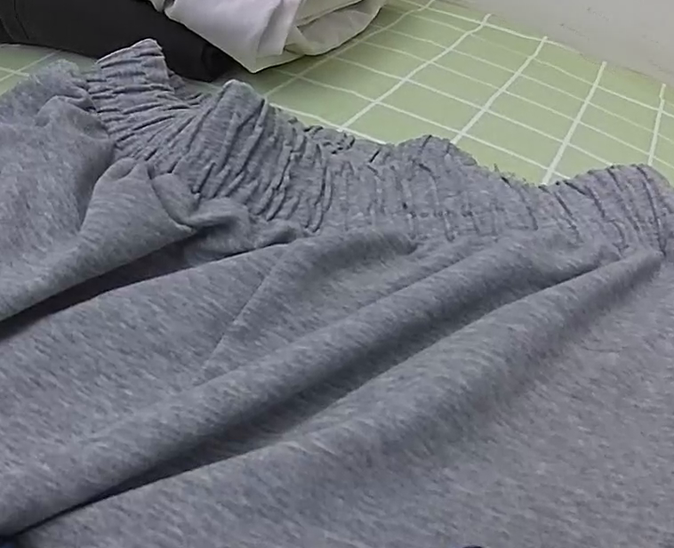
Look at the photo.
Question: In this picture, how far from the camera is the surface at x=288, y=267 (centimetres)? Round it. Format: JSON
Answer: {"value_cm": 20}

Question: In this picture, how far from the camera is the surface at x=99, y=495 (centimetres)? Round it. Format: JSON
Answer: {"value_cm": 14}

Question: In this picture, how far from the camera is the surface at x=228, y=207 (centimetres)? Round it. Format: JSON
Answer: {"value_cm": 21}

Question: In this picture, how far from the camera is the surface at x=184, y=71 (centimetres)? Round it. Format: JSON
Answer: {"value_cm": 33}

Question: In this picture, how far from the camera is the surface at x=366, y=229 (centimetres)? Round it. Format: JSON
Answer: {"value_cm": 22}

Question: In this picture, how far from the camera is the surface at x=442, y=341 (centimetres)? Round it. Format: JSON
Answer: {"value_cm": 19}

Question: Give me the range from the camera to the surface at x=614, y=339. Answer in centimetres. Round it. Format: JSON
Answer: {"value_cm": 21}

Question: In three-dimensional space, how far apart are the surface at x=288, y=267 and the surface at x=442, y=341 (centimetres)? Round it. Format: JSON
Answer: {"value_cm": 5}

